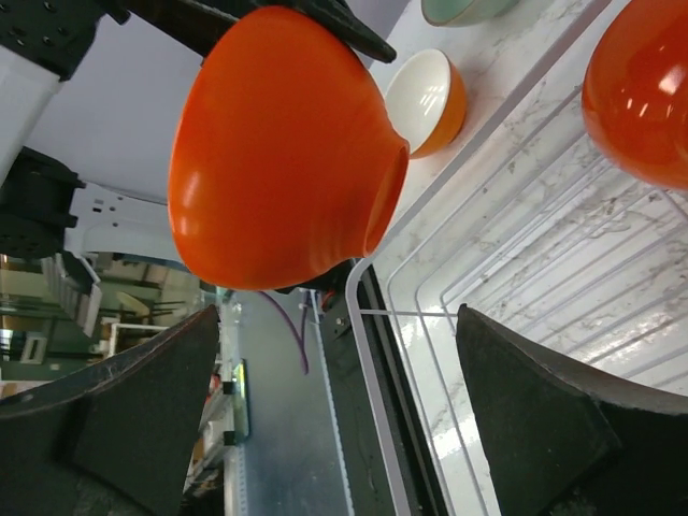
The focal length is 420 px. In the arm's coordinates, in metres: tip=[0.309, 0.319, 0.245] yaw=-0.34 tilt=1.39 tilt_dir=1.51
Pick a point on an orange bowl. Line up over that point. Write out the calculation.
Orange bowl: pixel (290, 161)
Spot straight below the gripper: (638, 363)
Offset right in the picture ≈ 0.025 m (as if seen from straight overhead; perspective puts the point's pixel left of the landing spot)
Offset up in the picture ≈ 0.038 m
Picture right, in the arm's axes = (cos(yaw), sin(yaw)) = (cos(-0.34), sin(-0.34)) = (0.943, -0.333)
Picture up, in the arm's axes = (-sin(yaw), cos(yaw)) = (0.333, 0.943)
Move = offset right · picture right + offset up · picture up = 0.025 · (0.943, -0.333) + 0.038 · (0.333, 0.943) = (0.036, 0.028) m
Target = tip + move = (0.309, 0.319) + (0.036, 0.028) = (0.345, 0.347) m
Distance to move = √(0.036² + 0.028²) = 0.046 m
Lined up before moving (within 0.02 m)? 0.046 ≥ 0.02, so no
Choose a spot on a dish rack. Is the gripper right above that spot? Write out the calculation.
Dish rack: pixel (529, 231)
Spot straight below the gripper: (638, 363)
Offset right in the picture ≈ -0.057 m
Offset up in the picture ≈ 0.116 m
Picture right, in the arm's axes = (cos(yaw), sin(yaw)) = (cos(-0.34), sin(-0.34)) = (0.943, -0.333)
Picture up, in the arm's axes = (-sin(yaw), cos(yaw)) = (0.333, 0.943)
Move = offset right · picture right + offset up · picture up = -0.057 · (0.943, -0.333) + 0.116 · (0.333, 0.943) = (-0.015, 0.128) m
Target = tip + move = (0.309, 0.319) + (-0.015, 0.128) = (0.294, 0.447) m
Distance to move = √((-0.015)² + 0.128²) = 0.129 m
Lined up (within 0.02 m)? 0.129 ≥ 0.02, so no
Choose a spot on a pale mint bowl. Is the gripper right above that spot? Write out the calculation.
Pale mint bowl: pixel (447, 16)
Spot straight below the gripper: (638, 363)
Offset right in the picture ≈ -0.071 m
Offset up in the picture ≈ 0.355 m
Picture right, in the arm's axes = (cos(yaw), sin(yaw)) = (cos(-0.34), sin(-0.34)) = (0.943, -0.333)
Picture up, in the arm's axes = (-sin(yaw), cos(yaw)) = (0.333, 0.943)
Move = offset right · picture right + offset up · picture up = -0.071 · (0.943, -0.333) + 0.355 · (0.333, 0.943) = (0.051, 0.358) m
Target = tip + move = (0.309, 0.319) + (0.051, 0.358) = (0.360, 0.677) m
Distance to move = √(0.051² + 0.358²) = 0.362 m
Lined up (within 0.02 m)? 0.362 ≥ 0.02, so no
